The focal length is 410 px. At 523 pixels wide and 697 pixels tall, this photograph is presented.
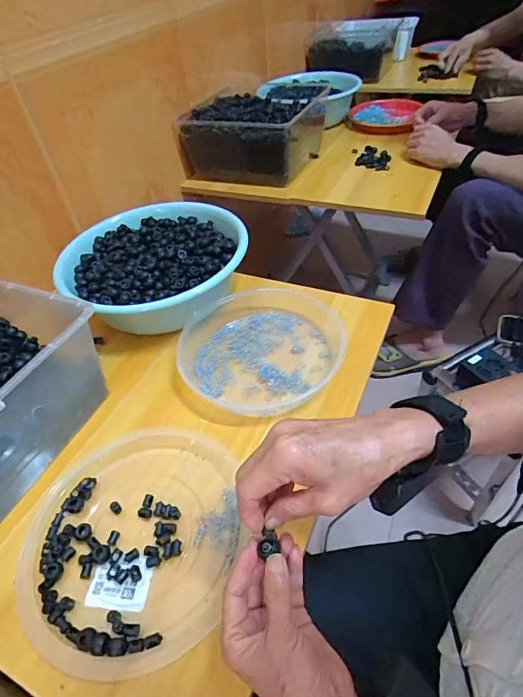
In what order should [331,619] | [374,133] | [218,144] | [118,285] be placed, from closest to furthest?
[331,619], [118,285], [218,144], [374,133]

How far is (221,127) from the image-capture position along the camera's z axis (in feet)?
2.88

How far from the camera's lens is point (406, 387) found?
115.0 centimetres

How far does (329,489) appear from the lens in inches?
10.61

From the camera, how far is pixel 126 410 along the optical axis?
1.819ft

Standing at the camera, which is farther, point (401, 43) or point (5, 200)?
point (401, 43)

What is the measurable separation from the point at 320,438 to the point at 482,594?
0.799ft

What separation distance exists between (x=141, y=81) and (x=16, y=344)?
24.14 inches

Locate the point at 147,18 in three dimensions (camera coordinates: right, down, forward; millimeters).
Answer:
(-207, -599, 743)

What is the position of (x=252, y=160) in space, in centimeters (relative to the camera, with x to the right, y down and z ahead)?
(-2.1, -43.9, 95.8)

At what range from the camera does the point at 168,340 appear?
2.071 ft

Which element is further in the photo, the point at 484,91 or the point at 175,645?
the point at 484,91

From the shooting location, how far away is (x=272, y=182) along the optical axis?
40.43 inches

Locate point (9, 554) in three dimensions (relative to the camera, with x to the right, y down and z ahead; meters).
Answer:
(-0.265, 0.217, 0.430)

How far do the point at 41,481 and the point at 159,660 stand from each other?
0.829 ft

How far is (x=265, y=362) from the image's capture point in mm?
577

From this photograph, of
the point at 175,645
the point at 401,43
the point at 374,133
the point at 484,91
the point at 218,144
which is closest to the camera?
the point at 175,645

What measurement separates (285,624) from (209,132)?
36.21 inches

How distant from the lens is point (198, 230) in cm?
69.9

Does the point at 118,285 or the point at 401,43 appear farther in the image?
the point at 401,43

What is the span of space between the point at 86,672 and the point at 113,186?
2.930 ft

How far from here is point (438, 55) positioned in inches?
52.90

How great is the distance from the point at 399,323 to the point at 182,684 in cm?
90.9
